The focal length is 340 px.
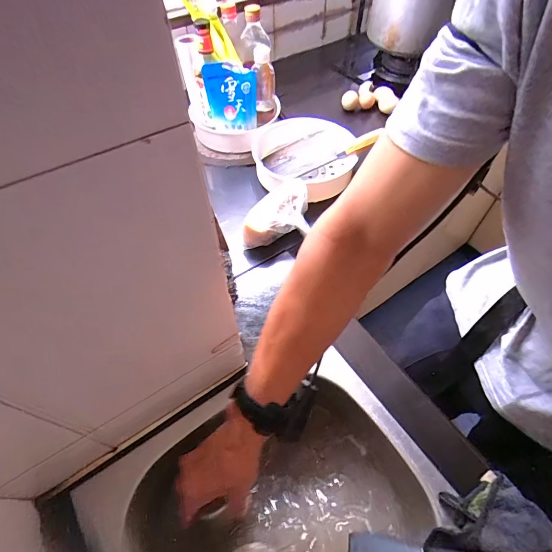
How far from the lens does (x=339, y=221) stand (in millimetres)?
278

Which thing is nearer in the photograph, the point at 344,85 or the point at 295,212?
the point at 295,212

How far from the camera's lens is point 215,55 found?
72.4 cm

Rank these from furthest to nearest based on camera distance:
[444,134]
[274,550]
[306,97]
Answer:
[306,97], [274,550], [444,134]

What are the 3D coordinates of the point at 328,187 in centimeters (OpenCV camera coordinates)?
(10.5, -17.7, 66.9)

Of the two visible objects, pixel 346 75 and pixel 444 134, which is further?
pixel 346 75

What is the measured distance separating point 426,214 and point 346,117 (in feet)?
2.469

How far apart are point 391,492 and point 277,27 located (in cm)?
115.1

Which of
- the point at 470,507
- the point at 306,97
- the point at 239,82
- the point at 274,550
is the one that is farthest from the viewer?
the point at 306,97

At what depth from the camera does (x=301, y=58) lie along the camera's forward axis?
1108 mm

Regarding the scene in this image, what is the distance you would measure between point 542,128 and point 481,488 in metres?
0.402

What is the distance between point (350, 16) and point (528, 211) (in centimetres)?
120.2

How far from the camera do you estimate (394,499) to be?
485 mm

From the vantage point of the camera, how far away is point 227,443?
356mm

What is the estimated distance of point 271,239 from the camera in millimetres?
615

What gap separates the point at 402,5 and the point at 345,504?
1117 millimetres

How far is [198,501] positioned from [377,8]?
107.0 centimetres

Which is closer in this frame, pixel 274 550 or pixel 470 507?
pixel 470 507

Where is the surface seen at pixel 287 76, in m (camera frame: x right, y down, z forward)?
(0.039, -0.658, 1.105)

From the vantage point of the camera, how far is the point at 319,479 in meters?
0.518

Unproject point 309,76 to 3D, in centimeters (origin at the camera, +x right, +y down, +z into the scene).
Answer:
(11.4, -68.4, 114.9)

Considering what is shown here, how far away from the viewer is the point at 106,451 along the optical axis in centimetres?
43.2

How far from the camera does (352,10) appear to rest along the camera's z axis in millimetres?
1102
